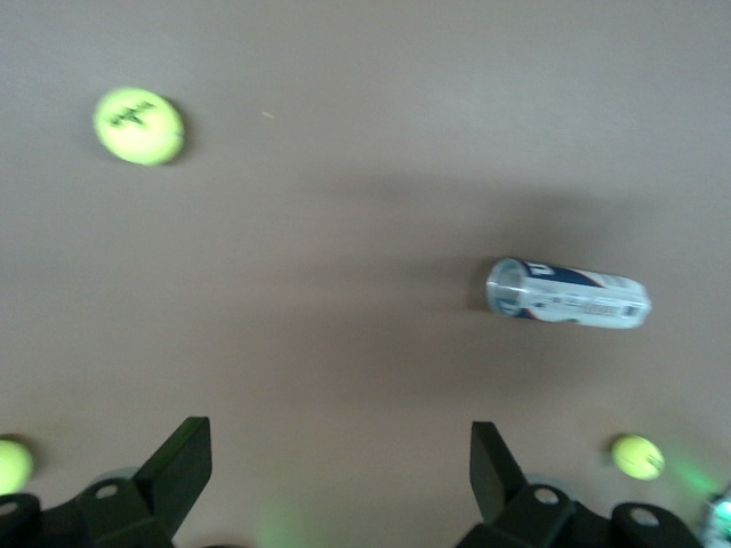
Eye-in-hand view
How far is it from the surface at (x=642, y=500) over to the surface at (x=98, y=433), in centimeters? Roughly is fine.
94 cm.

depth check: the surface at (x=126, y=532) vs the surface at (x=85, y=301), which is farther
The surface at (x=85, y=301).

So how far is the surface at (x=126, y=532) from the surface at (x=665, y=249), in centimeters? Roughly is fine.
76 cm.

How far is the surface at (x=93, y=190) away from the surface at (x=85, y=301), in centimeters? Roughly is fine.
13 cm.

